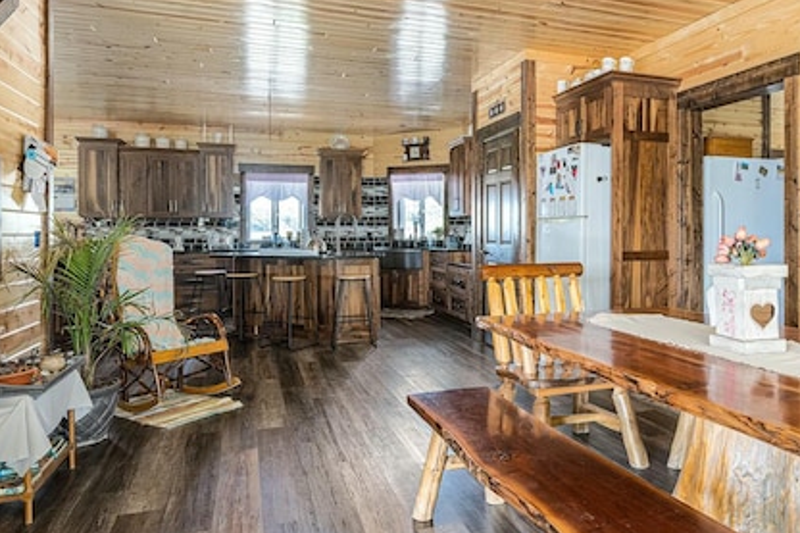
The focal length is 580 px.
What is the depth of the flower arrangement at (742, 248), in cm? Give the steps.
Edge pixels: (716, 246), (770, 246)
Physical span ~ 17.9 cm
Span in pixels = 770 - 716 = 54 px
Depth = focal length * physical span / span in pixels = 580 * 17.9 / 54 = 192.3 cm
